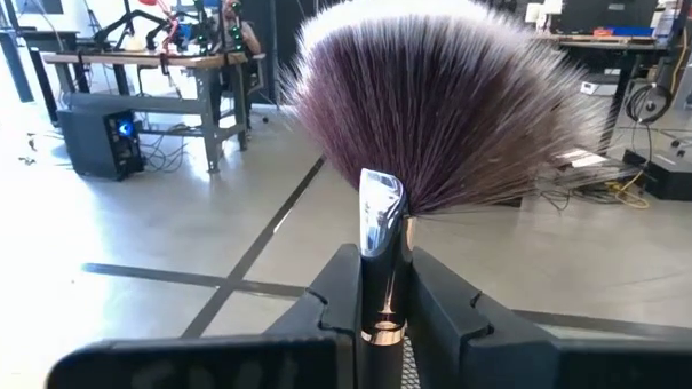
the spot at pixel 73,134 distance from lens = 2582 mm
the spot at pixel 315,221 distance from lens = 2172 mm
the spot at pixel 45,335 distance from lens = 1373 mm
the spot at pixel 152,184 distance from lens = 2616 mm
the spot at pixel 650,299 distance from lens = 1532 mm
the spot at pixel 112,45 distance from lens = 2965 mm
